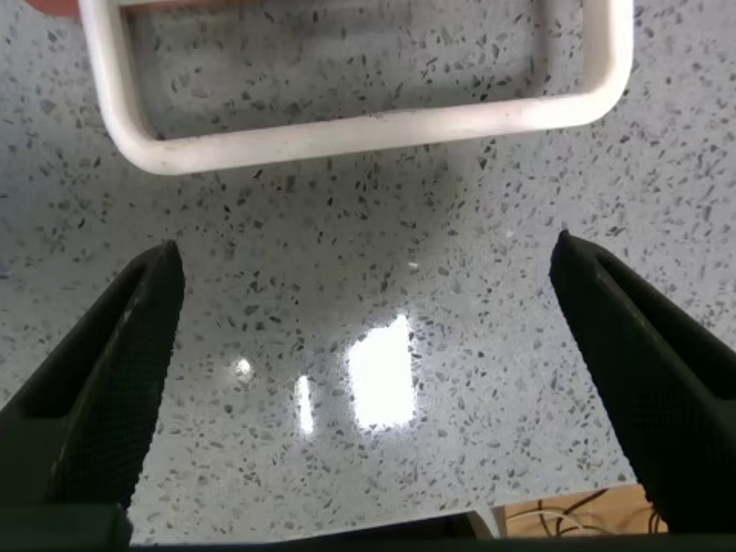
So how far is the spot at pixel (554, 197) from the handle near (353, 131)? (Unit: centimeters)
9.2 centimeters
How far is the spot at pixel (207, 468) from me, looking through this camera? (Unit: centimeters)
18.3 centimeters
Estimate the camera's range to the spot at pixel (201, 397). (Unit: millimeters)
178 millimeters
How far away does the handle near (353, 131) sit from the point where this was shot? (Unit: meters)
0.136 meters
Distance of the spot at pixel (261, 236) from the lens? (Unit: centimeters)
17.4 centimeters
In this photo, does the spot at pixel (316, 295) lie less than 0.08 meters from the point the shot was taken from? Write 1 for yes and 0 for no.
0
